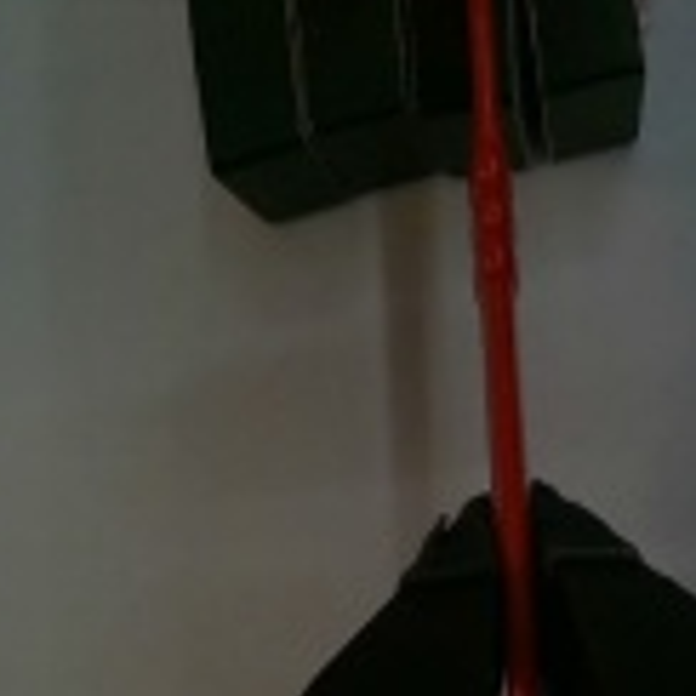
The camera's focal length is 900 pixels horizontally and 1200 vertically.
Judging from the image, how far is point (345,316) from the roll near (333,42)? Tell me briefly.
5.2 centimetres or so.
What's the length of the vector from point (162,539) to point (436,579)? Tell me briefly.
Close to 13.8 centimetres.
Q: distance between point (116,641) and point (94,128)? Tell me briefly.
About 10.1 centimetres.
Is the roll near (333,42) or point (305,447) the nearer one? Tell me briefly.
The roll near (333,42).
